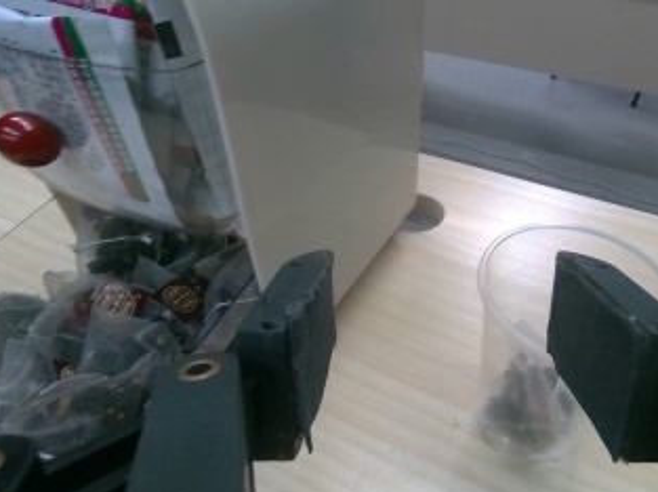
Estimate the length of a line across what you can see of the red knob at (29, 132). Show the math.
Real size ≈ 1.7 cm
Edges: (14, 163), (38, 116)
Apparent size = sqrt((38 - 14)^2 + (163 - 116)^2) = 53 px
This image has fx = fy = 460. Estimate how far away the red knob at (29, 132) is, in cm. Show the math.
Distance = focal length * real size / apparent size = 460 * 1.7 / 53 = 14.8 cm
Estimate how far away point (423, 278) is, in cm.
29.5
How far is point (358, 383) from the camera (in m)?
0.237
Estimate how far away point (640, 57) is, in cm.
129.4
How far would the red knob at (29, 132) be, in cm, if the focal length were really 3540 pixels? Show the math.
Distance = focal length * real size / apparent size = 3540 * 1.7 / 53 = 113.5 cm
